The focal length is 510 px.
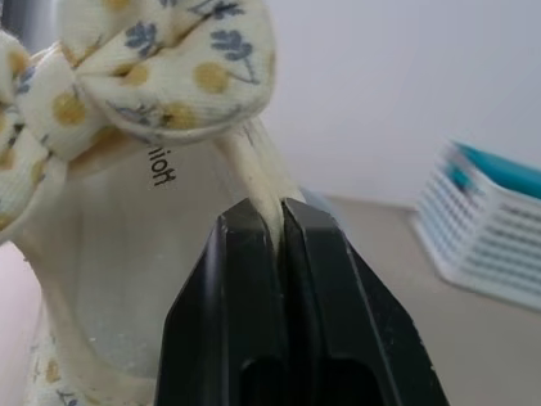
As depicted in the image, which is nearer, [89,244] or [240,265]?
[240,265]

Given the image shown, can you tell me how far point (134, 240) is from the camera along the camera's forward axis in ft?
0.413

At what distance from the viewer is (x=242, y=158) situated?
8.8 cm

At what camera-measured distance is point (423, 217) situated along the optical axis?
0.745m

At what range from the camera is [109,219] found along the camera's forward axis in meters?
0.127

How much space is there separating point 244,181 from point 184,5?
0.099 feet

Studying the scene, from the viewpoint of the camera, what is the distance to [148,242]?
0.125 metres

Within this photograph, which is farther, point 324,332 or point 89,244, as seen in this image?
point 89,244

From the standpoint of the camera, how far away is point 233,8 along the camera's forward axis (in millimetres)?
76

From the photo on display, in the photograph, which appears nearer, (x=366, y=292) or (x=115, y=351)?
(x=366, y=292)

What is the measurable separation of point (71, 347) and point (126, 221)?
33 mm

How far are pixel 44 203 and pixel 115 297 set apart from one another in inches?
1.65

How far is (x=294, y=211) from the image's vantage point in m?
0.080

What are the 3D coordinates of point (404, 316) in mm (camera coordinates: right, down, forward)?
(17, 15, 67)

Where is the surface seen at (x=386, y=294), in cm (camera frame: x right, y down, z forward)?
(1.5, 1.2, 6.9)

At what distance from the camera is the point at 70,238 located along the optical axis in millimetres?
124

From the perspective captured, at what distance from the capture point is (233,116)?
7.5 centimetres

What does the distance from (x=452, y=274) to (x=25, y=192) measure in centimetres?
57.9

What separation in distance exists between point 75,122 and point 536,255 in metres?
0.559

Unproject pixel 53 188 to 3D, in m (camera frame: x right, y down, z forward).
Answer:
(-0.038, -0.003, 0.087)
